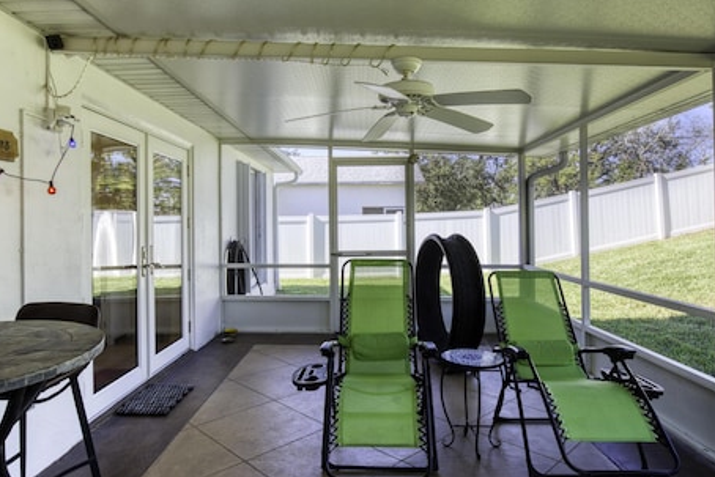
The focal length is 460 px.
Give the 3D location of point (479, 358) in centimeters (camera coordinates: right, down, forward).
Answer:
(86, 84, 328)

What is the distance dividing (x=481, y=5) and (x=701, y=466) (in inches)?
121

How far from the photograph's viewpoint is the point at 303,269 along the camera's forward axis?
646 cm

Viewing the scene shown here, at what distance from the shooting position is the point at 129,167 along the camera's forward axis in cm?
398

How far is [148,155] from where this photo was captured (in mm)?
4254

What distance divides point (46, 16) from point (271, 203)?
16.0 feet

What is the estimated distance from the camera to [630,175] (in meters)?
6.30

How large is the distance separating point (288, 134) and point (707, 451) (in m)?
5.15

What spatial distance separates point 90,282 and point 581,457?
3.61 metres

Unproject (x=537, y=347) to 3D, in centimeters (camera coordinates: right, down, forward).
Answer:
(137, 82, 354)

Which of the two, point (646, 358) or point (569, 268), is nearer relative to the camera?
point (646, 358)

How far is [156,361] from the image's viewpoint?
4501mm

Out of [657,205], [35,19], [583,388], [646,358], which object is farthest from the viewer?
[657,205]

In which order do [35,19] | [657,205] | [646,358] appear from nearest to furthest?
[35,19] < [646,358] < [657,205]

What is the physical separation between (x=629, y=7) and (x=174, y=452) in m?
3.74

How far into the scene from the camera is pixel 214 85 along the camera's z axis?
3817 mm

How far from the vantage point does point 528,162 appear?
667cm

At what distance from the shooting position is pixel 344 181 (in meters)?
6.30

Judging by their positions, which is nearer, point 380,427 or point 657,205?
point 380,427

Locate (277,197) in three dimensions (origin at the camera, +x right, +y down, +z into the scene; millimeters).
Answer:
(-1229, -638, 7033)

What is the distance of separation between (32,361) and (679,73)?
4010 millimetres

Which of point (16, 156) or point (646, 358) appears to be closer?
point (16, 156)

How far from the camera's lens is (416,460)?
2.98 meters
